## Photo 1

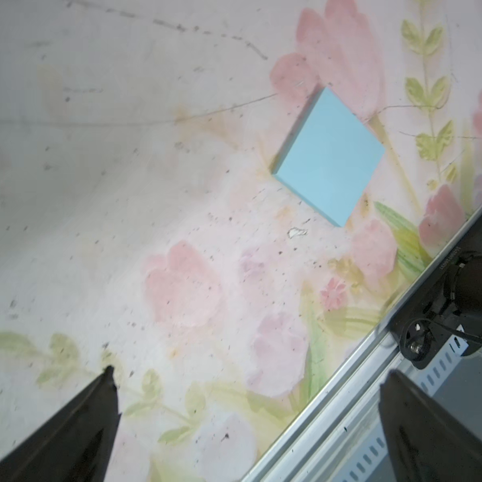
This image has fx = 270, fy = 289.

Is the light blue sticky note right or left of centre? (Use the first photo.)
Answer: right
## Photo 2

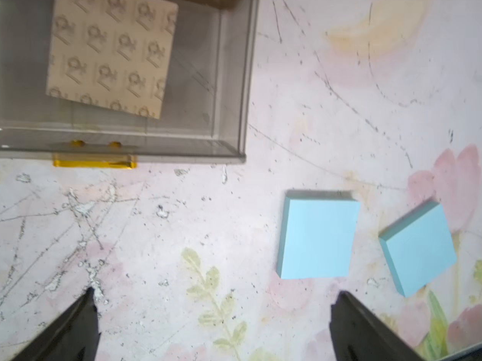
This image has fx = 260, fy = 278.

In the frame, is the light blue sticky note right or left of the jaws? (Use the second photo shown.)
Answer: right
